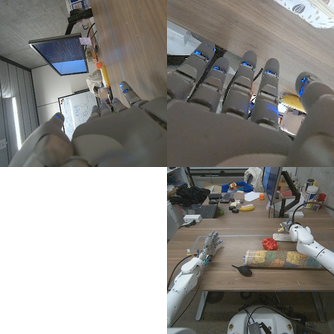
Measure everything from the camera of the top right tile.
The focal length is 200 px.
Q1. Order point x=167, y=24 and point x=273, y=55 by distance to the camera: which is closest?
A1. Point x=273, y=55

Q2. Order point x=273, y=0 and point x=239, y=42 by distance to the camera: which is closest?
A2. Point x=273, y=0

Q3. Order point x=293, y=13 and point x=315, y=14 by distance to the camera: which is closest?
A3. Point x=315, y=14

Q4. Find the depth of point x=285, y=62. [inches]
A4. 16.0 inches

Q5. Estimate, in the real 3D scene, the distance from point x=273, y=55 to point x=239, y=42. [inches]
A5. 2.9 inches

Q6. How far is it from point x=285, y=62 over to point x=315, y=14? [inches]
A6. 7.8 inches

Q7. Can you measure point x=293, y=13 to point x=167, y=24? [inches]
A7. 13.5 inches

